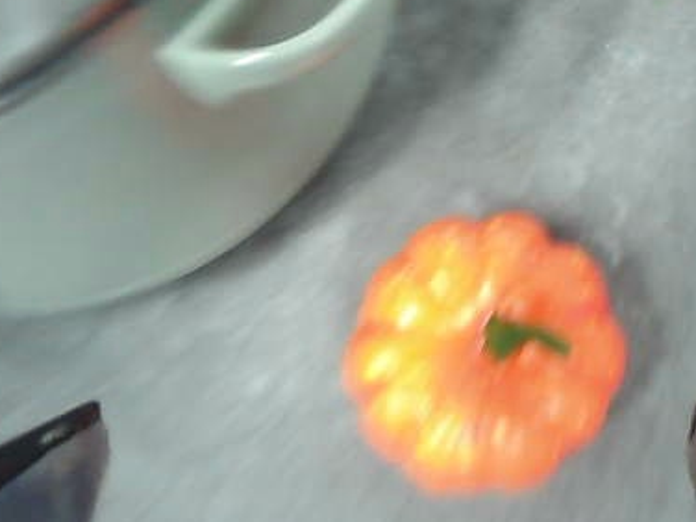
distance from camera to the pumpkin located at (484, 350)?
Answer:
230 mm
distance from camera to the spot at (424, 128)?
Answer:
310 mm
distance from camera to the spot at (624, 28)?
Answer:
303 mm
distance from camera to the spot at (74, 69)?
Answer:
189 mm
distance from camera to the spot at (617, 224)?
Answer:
283 mm
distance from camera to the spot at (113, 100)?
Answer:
200 mm
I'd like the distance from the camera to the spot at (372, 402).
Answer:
242 mm
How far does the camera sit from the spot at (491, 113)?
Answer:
305 mm
